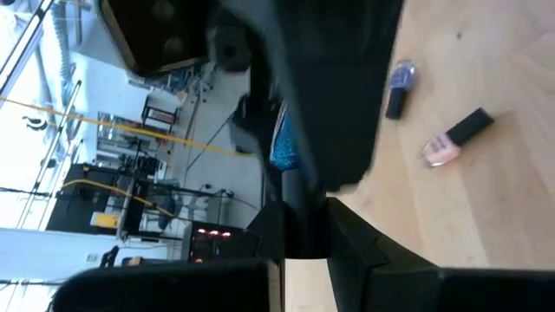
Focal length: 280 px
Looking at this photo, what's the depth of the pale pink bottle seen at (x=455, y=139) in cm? 22.6 cm.
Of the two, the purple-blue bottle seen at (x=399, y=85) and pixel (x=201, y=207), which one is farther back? Pixel (x=201, y=207).
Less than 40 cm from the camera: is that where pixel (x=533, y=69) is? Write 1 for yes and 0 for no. 1
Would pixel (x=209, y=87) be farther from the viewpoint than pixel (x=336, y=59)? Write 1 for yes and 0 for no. 1
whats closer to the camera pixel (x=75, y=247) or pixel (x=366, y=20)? Pixel (x=366, y=20).
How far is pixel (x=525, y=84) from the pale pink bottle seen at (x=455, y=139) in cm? 5.9 cm.
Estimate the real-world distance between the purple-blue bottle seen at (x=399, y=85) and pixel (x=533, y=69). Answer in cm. 10.6 cm.
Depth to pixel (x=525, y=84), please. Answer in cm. 20.6 cm.
